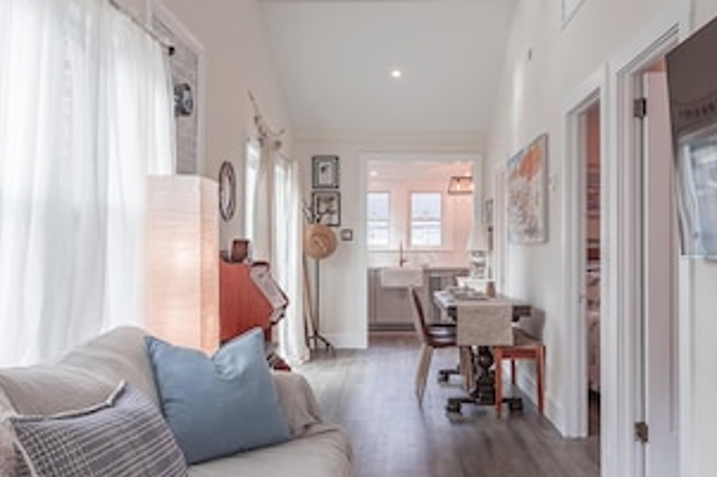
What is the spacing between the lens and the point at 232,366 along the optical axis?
222 cm

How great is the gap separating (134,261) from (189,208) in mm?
319

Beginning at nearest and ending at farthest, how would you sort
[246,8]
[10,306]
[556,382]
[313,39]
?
1. [10,306]
2. [556,382]
3. [246,8]
4. [313,39]

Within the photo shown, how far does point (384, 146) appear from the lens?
7.84 metres

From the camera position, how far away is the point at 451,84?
702 cm

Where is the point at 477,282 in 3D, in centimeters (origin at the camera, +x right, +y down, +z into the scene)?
(129, 47, 671)

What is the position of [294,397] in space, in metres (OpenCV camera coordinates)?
(-0.22, 0.57, 2.36)

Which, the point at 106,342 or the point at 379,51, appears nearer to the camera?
the point at 106,342

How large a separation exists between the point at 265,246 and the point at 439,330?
69.6 inches

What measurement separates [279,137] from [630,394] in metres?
4.70

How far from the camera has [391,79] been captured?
705 centimetres

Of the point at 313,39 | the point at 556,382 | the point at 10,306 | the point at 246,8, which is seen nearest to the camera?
the point at 10,306

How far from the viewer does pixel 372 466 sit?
134 inches

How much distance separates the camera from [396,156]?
7.84m

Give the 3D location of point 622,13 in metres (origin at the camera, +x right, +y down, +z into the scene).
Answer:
(1.19, -1.01, 2.79)

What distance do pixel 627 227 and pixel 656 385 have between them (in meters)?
0.75

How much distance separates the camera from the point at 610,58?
116 inches

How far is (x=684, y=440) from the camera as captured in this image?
2189 mm

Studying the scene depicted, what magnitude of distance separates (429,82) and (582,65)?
144 inches

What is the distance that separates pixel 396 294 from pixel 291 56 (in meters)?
3.58

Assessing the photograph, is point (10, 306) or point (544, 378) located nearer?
point (10, 306)

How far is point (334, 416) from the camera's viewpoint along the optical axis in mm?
4484
